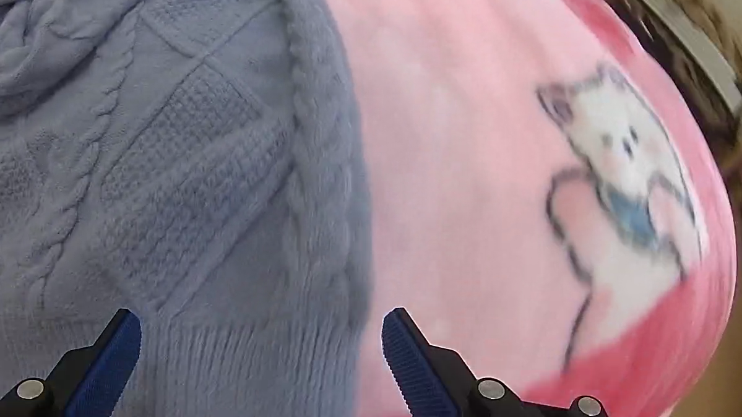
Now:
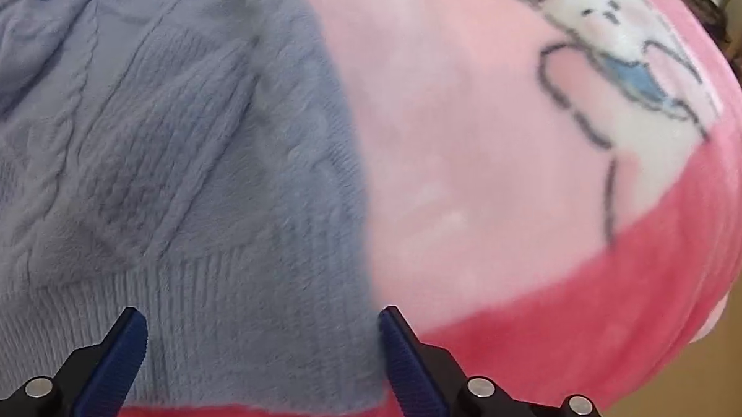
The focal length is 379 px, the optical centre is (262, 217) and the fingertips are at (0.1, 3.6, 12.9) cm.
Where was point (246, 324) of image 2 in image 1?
[246, 396]
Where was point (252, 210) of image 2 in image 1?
[267, 297]
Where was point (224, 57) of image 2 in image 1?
[266, 133]
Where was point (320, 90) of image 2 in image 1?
[350, 199]
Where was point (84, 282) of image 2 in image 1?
[97, 323]
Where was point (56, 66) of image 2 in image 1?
[87, 73]
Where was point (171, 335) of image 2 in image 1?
[174, 388]
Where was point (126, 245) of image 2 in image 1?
[143, 298]
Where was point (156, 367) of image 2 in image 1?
[156, 411]
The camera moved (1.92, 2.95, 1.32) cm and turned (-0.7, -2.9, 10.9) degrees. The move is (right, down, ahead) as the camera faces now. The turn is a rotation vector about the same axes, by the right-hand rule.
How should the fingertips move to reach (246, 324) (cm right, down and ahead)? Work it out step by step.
Match in image 1: (246, 396)
Lens distortion: too large to triangulate
Depth ≈ 13.2 cm
Right of the camera = (x - centre x) · depth / focal length = (246 - 262) · 13.2 / 379 = -0.6 cm
Down from the camera = (y - centre y) · depth / focal length = (324 - 217) · 13.2 / 379 = 3.7 cm
Offset = (right, down, depth) - fingertips = (-0.6, 3.7, 13.2) - (0.1, 3.6, 12.9) = (-0.7, 0.1, 0.3) cm
Between the fingers? yes
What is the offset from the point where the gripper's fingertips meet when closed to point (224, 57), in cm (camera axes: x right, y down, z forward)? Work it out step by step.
Match in image 1: (266, 133)
Lens distortion: too large to triangulate
Depth ≈ 16.7 cm
Right of the camera ≈ -1.8 cm
Down from the camera ≈ -7.6 cm
Offset = (right, down, depth) - fingertips = (-1.8, -7.6, 16.7) - (0.1, 3.6, 12.9) = (-1.9, -11.2, 3.8) cm
Between the fingers? no
